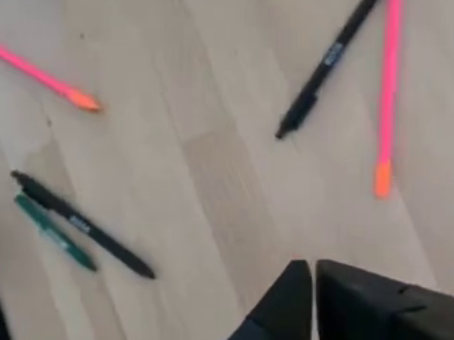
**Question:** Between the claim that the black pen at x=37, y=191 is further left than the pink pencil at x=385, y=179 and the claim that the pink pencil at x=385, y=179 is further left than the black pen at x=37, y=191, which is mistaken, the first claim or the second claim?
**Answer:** the second claim

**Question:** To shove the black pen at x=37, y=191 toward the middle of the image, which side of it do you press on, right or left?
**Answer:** left

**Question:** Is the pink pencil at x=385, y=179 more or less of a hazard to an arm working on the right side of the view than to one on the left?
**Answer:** more

